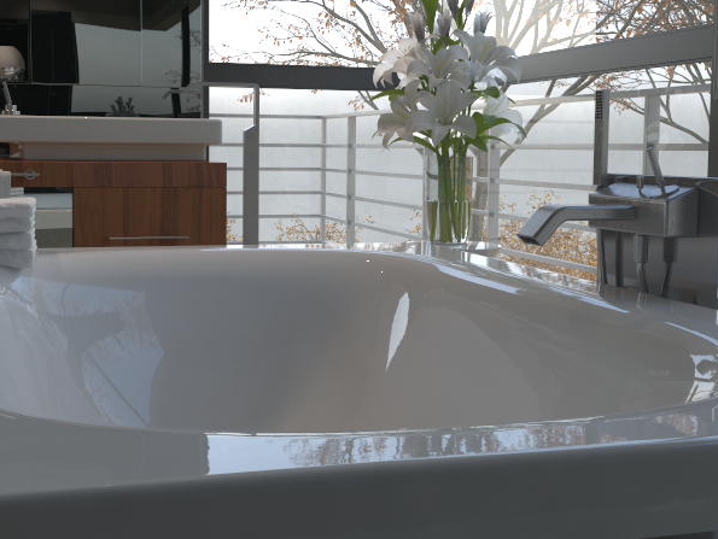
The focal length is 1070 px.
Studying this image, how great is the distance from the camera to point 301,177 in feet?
22.1

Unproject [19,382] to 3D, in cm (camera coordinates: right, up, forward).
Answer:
(-63, -21, 196)

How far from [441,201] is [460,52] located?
430 mm

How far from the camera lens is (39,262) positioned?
243cm

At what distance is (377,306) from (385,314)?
38mm

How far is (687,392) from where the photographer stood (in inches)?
58.3

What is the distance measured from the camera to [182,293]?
2.57 metres

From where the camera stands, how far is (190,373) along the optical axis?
2.54m

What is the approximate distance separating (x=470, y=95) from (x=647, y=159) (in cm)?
369

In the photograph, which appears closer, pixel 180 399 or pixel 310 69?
pixel 180 399

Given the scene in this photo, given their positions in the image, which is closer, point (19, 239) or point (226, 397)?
point (19, 239)

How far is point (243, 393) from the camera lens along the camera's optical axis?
255 cm

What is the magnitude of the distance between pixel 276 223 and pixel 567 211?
15.5 ft

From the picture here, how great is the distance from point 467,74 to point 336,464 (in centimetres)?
230

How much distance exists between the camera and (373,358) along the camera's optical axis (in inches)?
98.1

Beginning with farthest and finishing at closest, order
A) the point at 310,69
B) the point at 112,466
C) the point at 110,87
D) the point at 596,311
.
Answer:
the point at 310,69
the point at 110,87
the point at 596,311
the point at 112,466

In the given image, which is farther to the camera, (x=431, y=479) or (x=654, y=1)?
(x=654, y=1)

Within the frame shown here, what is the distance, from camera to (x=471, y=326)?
86.1 inches

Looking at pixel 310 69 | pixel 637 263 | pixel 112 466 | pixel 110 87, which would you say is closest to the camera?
pixel 112 466

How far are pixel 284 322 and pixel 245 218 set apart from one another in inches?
50.6

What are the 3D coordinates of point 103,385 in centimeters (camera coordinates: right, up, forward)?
(-58, -26, 240)

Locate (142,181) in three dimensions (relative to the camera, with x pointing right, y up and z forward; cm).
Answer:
(-72, 29, 352)

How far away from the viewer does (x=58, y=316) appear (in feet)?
7.79
